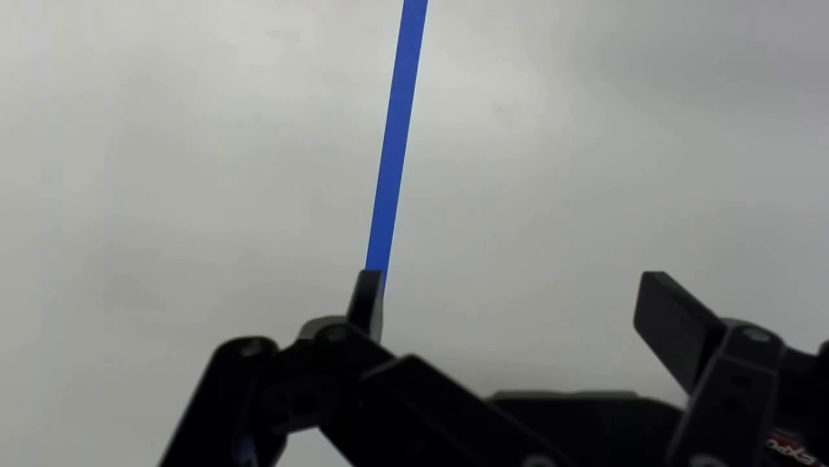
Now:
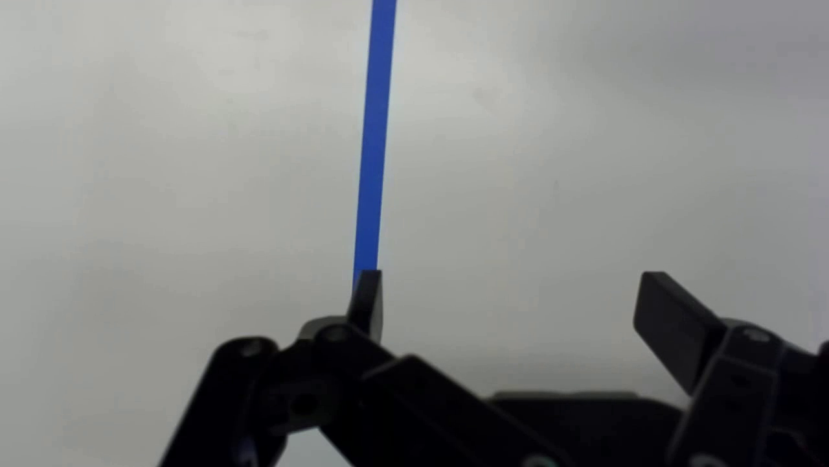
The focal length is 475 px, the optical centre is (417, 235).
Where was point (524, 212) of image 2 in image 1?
[535, 224]
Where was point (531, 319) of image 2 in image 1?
[534, 329]
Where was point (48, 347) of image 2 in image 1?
[58, 321]
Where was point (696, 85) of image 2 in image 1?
[713, 114]
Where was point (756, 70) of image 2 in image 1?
[772, 104]
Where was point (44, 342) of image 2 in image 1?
[54, 315]
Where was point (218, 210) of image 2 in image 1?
[236, 199]
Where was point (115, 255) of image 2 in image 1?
[131, 235]
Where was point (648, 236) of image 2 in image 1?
[655, 257]
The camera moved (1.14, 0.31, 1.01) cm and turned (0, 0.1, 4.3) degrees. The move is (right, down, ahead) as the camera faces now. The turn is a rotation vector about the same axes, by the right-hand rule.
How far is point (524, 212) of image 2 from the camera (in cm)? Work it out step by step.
Same point in image 1: (535, 224)
Lens distortion: small
Corrected for the turn = (535, 224) rotated by (0, -0.1, -4.3) degrees = (533, 215)
Shift in x = 533 − 524 = 9 px, too small to triangulate
Estimated depth ≈ 43.9 cm
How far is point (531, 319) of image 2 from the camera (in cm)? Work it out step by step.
Same point in image 1: (534, 329)
Lens distortion: small
Corrected for the turn = (534, 329) rotated by (0, -0.1, -4.3) degrees = (540, 320)
Shift in x = 540 − 531 = 9 px, too small to triangulate
Estimated depth ≈ 44.7 cm
